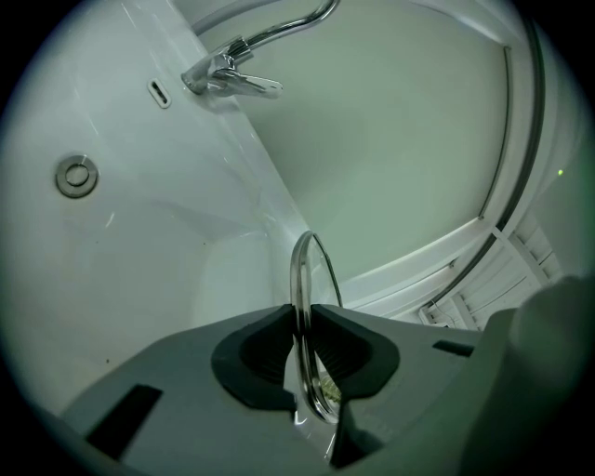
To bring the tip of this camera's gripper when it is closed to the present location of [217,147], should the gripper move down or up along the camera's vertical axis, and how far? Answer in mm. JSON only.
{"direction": "up", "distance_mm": 208}

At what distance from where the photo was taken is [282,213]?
1.224 ft

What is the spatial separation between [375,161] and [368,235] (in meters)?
0.43

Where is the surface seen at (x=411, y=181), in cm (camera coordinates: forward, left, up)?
(54.5, -54.6, 27.0)

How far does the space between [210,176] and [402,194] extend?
780 mm

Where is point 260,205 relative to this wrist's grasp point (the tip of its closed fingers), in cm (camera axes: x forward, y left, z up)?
(20.1, 9.3, 12.6)

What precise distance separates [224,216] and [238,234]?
0.05 metres

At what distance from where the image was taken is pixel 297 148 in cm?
40.9

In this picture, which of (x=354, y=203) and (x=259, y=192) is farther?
(x=354, y=203)

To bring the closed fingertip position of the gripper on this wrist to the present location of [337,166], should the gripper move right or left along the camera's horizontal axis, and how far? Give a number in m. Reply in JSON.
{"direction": "right", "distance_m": 0.133}

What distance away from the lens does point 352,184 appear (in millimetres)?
529

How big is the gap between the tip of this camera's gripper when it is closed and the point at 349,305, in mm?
1210

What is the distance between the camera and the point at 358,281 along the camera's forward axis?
1.14 metres

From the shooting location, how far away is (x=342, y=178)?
1.651ft

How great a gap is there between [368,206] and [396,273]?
2.597 ft

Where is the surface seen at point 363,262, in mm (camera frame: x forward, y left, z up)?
(973, -477, -184)

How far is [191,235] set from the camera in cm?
22.6

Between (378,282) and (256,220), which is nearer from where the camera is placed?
(256,220)

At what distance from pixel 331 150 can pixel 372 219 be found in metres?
0.43

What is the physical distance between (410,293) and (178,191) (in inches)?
99.12

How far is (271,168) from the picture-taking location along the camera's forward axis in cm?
30.5

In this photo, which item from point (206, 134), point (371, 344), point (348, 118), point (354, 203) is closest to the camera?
point (371, 344)

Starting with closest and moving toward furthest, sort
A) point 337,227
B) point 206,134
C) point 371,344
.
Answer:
point 371,344 < point 206,134 < point 337,227

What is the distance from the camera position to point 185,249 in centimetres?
21.0

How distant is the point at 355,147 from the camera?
42.5 cm

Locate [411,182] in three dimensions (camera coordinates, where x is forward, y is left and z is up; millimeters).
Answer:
(548, -548, 267)

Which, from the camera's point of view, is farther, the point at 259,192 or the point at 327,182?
the point at 327,182
